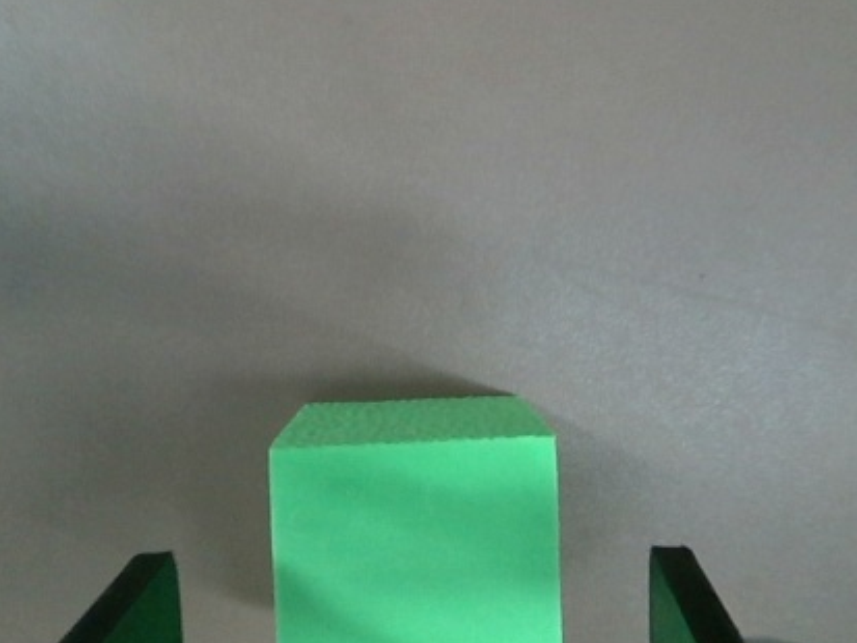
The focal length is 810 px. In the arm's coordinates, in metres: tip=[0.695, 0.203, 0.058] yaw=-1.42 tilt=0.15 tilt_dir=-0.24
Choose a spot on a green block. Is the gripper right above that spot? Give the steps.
Green block: pixel (413, 507)
Where the gripper would land: (414, 557)
Error right in the image ≈ 0.000 m
Error up in the image ≈ 0.011 m
Image right, in the arm's axes = (cos(yaw), sin(yaw)) = (cos(-1.42), sin(-1.42)) = (0.150, -0.989)
Image up, in the arm's axes = (-sin(yaw), cos(yaw)) = (0.989, 0.150)
Move = error right × image right + error up × image up = 0.000 × (0.150, -0.989) + 0.011 × (0.989, 0.150) = (0.011, 0.002) m
Goal = tip + move = (0.695, 0.203) + (0.011, 0.002) = (0.706, 0.205) m
Distance to move = √(0.011² + 0.002²) = 0.011 m
Lined up (within 0.02 m)? 0.011 < 0.02, so yes
